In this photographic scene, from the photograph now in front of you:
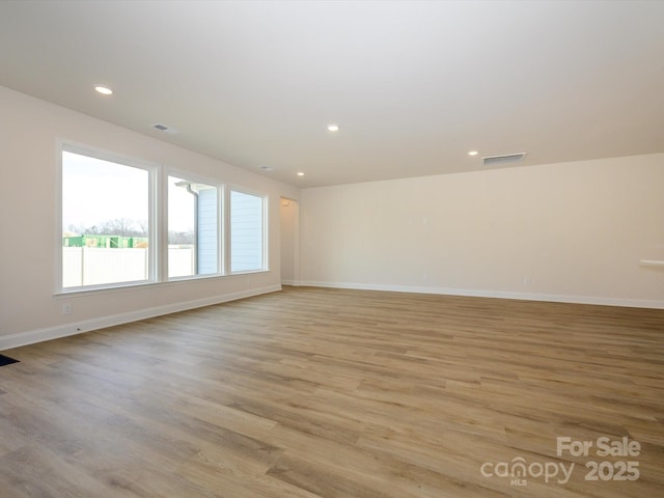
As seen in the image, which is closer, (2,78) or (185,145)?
(2,78)

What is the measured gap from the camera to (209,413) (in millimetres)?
1732

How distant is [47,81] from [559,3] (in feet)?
14.2

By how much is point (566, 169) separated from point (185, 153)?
275 inches

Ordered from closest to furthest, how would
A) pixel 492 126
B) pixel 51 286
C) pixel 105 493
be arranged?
pixel 105 493 → pixel 51 286 → pixel 492 126

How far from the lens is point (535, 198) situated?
5684 millimetres

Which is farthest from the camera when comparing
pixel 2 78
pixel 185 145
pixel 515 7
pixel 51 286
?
pixel 185 145

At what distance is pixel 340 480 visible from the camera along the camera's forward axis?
1.23 metres

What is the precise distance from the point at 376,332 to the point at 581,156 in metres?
5.00

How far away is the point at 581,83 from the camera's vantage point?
2768mm

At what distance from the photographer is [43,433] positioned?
154 cm

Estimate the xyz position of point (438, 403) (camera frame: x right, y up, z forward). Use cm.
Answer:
(70, -101, 186)

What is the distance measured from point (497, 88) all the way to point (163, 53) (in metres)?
3.10

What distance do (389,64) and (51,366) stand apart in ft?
12.8

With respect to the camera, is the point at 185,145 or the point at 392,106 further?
the point at 185,145

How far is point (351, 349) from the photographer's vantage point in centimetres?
287

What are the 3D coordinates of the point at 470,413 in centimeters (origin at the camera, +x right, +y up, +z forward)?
(85, -101, 175)

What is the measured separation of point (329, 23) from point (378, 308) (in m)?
3.95

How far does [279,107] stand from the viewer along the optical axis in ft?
10.7

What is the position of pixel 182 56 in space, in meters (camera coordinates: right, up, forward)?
(-1.25, 1.61, 2.38)

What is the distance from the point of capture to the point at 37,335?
306 cm

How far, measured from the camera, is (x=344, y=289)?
704cm
